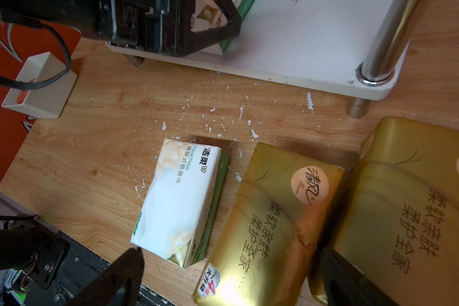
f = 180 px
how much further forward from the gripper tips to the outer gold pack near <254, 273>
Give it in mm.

28

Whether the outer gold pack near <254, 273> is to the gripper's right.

Yes.

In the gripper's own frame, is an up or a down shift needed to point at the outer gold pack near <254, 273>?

down

